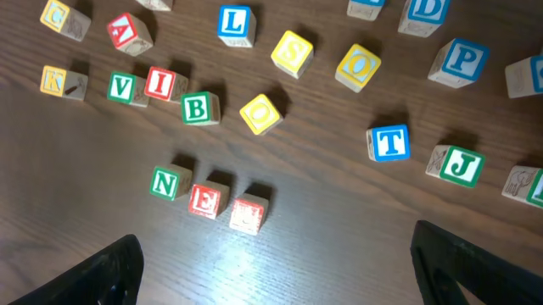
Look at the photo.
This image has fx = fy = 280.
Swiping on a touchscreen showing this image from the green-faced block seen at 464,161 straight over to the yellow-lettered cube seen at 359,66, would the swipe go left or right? left
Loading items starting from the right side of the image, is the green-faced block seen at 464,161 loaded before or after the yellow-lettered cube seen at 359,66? before
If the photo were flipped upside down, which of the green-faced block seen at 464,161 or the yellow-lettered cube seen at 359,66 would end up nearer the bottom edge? the yellow-lettered cube
